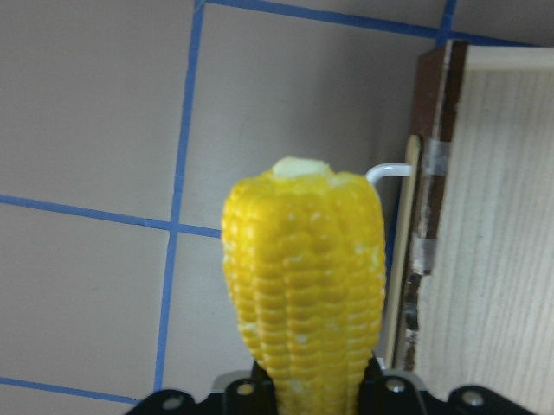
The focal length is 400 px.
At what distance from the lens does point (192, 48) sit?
1.323ft

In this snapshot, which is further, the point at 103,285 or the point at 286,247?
the point at 103,285

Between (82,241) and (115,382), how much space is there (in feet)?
0.604

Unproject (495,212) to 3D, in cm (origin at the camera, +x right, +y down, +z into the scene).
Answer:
(22.9, 0.3, 42.4)

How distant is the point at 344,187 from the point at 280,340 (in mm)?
48

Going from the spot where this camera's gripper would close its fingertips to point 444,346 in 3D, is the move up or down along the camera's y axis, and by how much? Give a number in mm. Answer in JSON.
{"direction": "down", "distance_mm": 100}

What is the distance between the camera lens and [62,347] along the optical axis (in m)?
0.489

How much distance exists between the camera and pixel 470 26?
389 mm

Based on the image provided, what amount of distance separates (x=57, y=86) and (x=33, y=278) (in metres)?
0.224

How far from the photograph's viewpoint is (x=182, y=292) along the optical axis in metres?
0.463

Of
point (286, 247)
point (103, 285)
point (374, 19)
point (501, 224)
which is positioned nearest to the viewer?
point (286, 247)

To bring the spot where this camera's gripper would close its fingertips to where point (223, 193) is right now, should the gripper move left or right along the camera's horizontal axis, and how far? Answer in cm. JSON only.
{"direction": "left", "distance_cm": 7.2}

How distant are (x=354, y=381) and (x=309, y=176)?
0.066m

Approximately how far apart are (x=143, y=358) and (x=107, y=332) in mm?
53

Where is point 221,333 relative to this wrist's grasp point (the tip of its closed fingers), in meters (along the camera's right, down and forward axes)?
(-0.081, 0.088, 0.311)

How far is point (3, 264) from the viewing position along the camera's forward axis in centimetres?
46.7

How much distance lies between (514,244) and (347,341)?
390 mm

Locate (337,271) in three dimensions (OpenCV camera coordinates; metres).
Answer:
(0.015, 0.017, 0.107)

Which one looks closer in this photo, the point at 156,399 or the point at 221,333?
the point at 156,399

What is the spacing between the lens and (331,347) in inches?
4.61

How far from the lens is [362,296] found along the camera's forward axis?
0.371 feet

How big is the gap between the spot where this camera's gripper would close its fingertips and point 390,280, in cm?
27.9

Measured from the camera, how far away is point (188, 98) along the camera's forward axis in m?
0.414

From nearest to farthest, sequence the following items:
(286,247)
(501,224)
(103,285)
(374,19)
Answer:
(286,247), (374,19), (501,224), (103,285)

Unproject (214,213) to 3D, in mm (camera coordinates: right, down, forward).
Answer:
(-71, 5, 439)

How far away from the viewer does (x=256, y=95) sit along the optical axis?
40.9 cm

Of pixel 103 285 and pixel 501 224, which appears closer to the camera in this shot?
pixel 501 224
